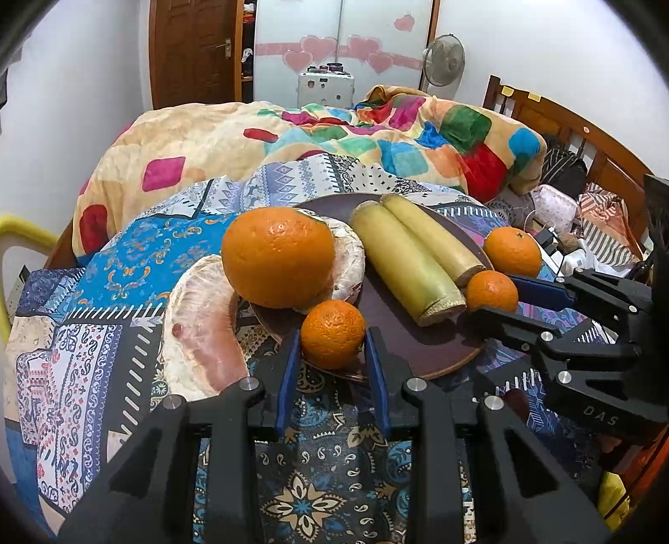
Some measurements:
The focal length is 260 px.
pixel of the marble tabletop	not in frame
can see the patterned cloth	yep
